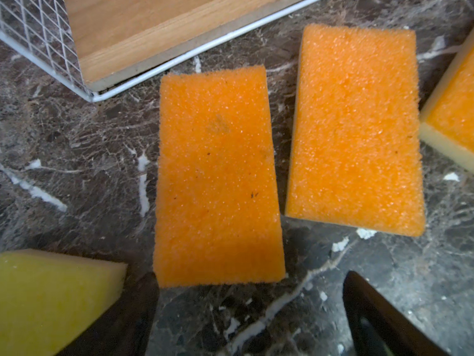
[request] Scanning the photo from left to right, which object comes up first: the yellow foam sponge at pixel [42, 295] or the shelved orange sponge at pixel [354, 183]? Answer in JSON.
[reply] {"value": "the yellow foam sponge"}
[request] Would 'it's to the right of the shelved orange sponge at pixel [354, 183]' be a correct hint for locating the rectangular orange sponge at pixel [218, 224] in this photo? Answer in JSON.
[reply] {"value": "no"}
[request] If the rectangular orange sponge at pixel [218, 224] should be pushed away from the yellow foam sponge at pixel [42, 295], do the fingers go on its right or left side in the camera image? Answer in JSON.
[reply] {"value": "left"}
